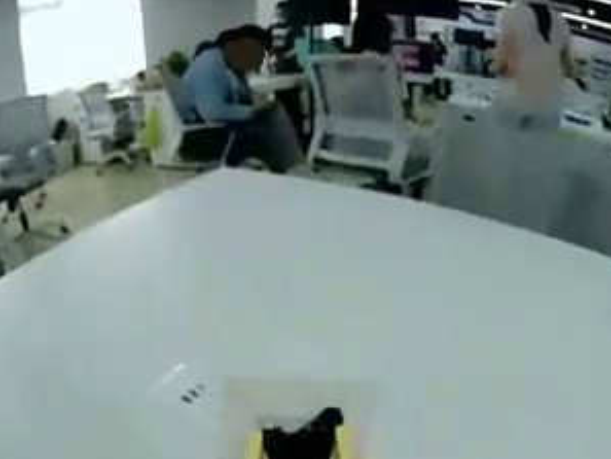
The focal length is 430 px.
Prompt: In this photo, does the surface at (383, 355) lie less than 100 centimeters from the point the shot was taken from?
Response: yes

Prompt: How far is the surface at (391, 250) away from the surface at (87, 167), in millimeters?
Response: roughly 4577 millimeters

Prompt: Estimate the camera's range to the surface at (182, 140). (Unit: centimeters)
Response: roughly 228.9 centimeters

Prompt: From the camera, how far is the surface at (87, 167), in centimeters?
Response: roughly 438.7 centimeters

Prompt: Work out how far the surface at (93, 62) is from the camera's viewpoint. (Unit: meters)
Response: roughly 4.569 meters

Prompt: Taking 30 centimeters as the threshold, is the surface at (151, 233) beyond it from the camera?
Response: yes

